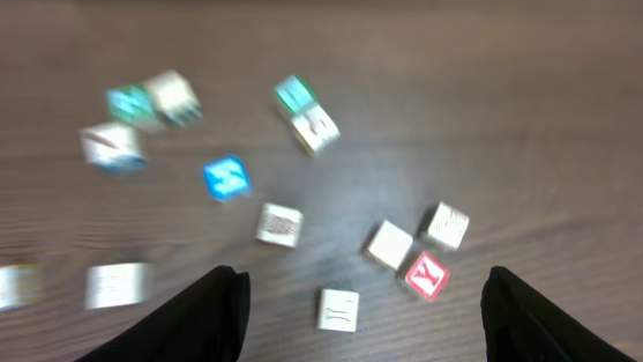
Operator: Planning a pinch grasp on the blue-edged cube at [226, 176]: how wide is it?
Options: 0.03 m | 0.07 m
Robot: 0.03 m
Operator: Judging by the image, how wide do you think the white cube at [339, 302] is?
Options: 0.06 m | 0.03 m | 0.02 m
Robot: 0.03 m
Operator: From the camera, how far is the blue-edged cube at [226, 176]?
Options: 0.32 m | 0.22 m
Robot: 0.32 m
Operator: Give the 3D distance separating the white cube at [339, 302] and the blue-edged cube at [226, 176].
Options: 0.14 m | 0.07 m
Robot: 0.14 m
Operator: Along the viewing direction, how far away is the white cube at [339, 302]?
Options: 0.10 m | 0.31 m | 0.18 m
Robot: 0.31 m
